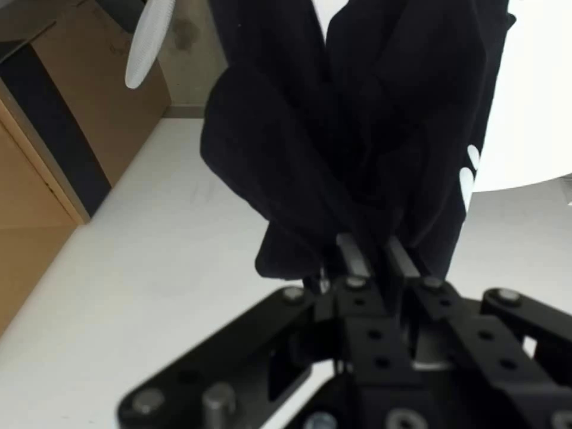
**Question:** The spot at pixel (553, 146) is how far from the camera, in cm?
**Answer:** 89.9 cm

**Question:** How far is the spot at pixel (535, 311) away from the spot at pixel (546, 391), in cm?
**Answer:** 3.8 cm

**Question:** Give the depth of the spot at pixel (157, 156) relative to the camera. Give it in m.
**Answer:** 1.721 m

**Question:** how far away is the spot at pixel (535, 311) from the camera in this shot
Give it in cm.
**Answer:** 11.6 cm

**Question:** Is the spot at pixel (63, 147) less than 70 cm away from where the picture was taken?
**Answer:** no

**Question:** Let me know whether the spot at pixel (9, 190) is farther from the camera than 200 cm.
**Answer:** no

